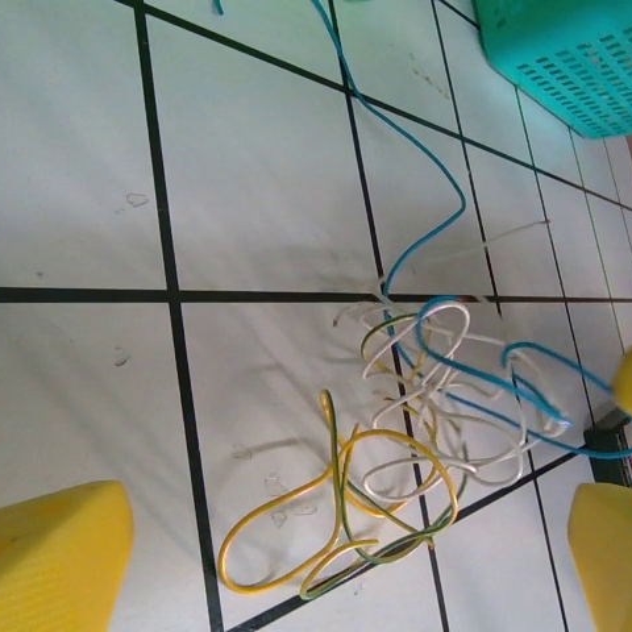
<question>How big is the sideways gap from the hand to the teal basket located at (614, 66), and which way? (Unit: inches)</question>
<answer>right: 7.0</answer>
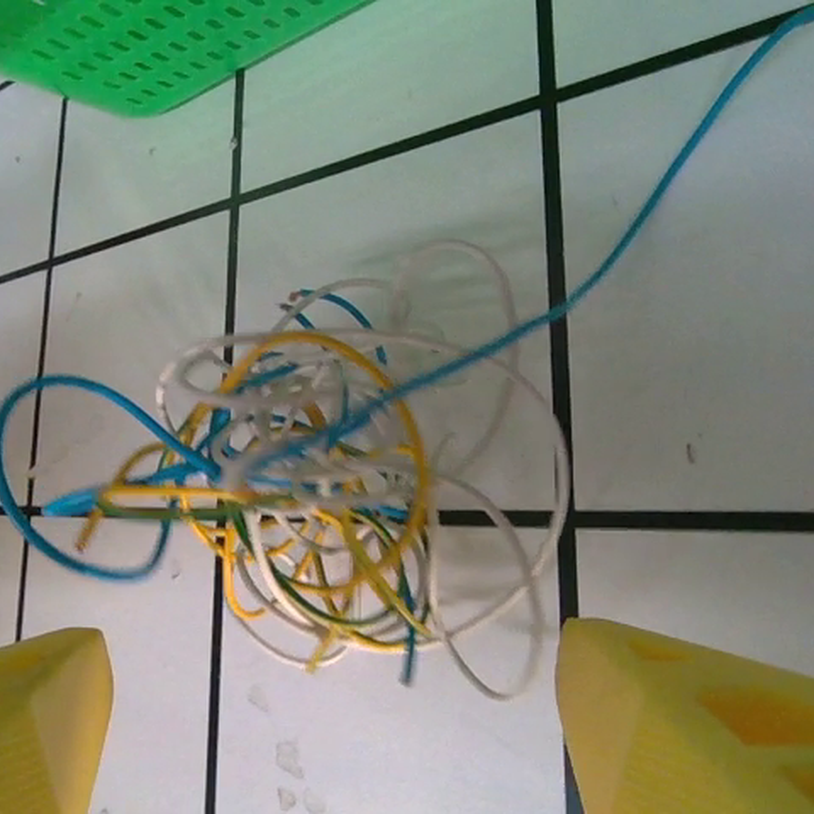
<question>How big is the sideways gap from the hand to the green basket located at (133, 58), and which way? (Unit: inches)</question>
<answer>left: 2.2</answer>
